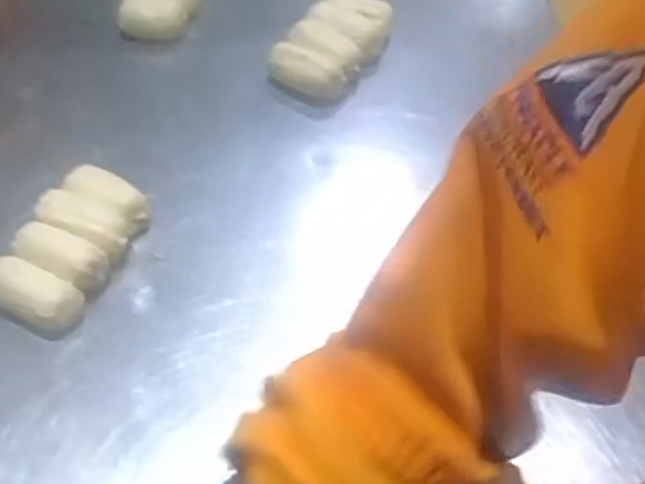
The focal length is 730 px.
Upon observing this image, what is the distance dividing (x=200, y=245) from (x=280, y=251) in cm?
7.0

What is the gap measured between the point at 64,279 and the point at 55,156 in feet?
0.59

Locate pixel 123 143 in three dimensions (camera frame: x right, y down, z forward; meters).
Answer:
(-0.196, -0.097, 0.704)

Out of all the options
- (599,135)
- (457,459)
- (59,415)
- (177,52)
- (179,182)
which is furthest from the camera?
(177,52)

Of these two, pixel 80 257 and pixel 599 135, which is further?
pixel 80 257

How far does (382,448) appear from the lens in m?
0.29

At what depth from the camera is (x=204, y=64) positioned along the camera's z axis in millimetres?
783

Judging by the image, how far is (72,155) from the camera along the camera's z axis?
2.277 ft

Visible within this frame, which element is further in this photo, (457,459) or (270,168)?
(270,168)

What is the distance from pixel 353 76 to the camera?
0.74 m

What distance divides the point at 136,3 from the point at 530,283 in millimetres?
660

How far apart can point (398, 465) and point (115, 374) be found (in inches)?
13.16

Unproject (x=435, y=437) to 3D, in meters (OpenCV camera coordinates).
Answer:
(0.042, 0.074, 0.291)

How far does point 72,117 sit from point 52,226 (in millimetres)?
181

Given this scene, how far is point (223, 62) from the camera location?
788 millimetres

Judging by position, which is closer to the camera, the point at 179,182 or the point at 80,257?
the point at 80,257

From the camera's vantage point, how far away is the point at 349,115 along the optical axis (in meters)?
0.72

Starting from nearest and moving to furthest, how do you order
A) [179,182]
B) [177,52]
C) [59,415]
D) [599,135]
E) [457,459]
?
[599,135], [457,459], [59,415], [179,182], [177,52]

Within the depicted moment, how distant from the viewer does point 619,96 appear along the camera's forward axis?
0.24 meters

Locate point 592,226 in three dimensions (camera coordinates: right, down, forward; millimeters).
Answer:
(84, -5, 242)

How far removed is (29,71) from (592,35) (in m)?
0.68

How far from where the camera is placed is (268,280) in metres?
0.63

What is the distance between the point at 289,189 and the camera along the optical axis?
2.234 feet
